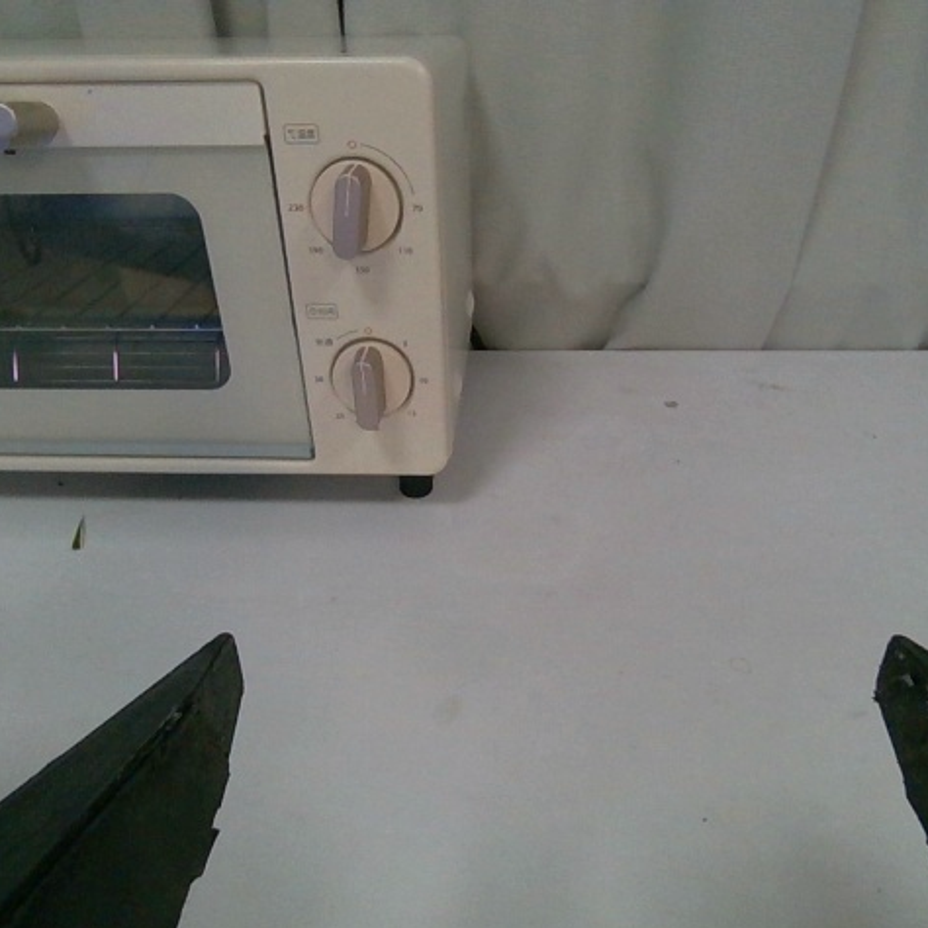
With 45 cm more along my pointing direction, would I still be short of the handle at column 6, row 126?
Answer:
no
L/R offset to the handle at column 6, row 126 from the tips? (in centimetres)
Answer:
To be in line with the handle at column 6, row 126, the fingertips should slide 17.4 cm left.
